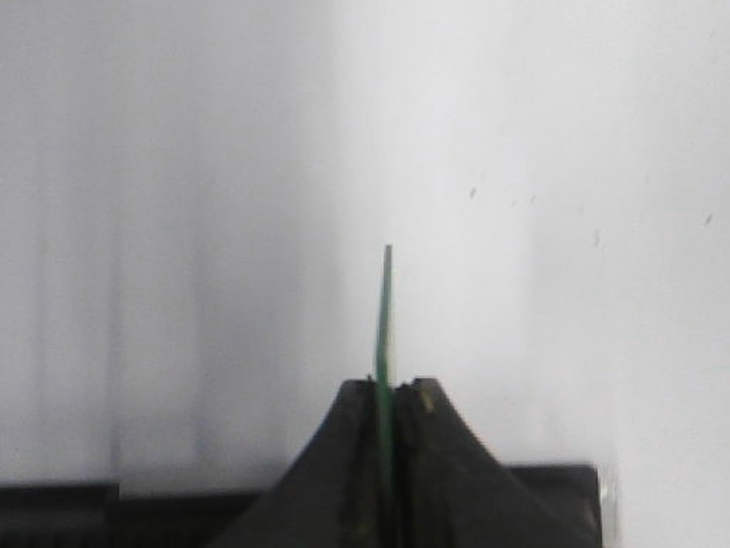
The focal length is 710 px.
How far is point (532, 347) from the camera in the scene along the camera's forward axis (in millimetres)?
259

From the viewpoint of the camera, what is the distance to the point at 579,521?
23.8 centimetres

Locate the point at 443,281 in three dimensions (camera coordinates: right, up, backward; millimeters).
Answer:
(29, -3, -264)

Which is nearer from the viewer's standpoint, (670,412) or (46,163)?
(670,412)

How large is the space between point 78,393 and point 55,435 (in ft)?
0.059

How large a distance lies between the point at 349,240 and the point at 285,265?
2.7 centimetres

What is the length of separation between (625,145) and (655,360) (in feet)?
0.257

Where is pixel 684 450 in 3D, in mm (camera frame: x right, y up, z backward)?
(114, -63, -251)

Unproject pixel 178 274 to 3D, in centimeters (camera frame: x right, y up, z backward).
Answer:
(-7.2, 0.0, -27.6)

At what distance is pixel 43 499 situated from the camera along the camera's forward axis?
0.262m

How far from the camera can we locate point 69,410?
0.278 meters

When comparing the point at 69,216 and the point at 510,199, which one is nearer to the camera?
the point at 510,199

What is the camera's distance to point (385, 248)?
0.266 m

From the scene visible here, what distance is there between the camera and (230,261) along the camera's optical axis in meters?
0.274

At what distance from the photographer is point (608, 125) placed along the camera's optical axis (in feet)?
0.846

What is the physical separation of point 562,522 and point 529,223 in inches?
7.76

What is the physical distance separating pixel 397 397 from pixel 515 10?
0.197 meters

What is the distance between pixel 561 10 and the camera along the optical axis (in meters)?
0.262

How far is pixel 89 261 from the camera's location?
280 millimetres

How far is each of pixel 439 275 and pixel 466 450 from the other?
0.575 ft

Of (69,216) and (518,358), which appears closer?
(518,358)
